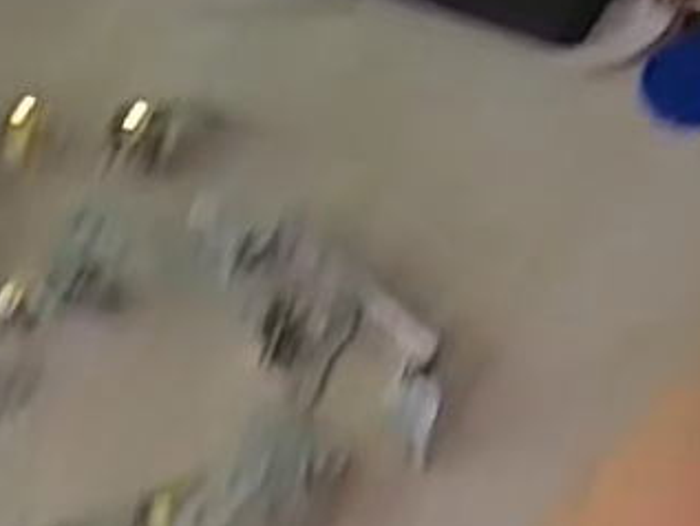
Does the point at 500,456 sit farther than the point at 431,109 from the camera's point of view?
No

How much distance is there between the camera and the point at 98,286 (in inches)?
20.31

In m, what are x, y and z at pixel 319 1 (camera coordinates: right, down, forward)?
(-0.011, -0.094, 0.582)

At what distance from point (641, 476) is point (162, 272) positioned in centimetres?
18.4

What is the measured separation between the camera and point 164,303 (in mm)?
508

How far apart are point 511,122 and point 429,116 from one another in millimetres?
29

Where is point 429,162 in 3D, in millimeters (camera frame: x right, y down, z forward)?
(27, -34, 550)

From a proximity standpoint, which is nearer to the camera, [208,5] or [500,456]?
[500,456]

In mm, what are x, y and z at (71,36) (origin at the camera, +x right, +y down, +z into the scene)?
(-100, -83, 604)

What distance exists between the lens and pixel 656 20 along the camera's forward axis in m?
0.54

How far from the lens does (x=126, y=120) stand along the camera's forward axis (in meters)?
0.55

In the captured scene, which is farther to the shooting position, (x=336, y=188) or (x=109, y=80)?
(x=109, y=80)

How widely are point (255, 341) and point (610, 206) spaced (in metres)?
0.13

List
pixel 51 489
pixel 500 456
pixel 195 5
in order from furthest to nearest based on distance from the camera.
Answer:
pixel 195 5 > pixel 51 489 > pixel 500 456

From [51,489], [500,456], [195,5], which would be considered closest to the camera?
[500,456]

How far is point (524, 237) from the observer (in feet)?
1.77

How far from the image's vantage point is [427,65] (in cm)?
55.6

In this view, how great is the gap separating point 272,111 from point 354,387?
119mm

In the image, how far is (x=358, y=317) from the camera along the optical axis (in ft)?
1.66

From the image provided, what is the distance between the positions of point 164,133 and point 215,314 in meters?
0.07

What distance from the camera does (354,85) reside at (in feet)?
1.86

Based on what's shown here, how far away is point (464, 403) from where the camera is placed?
494 mm

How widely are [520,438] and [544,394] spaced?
17 millimetres
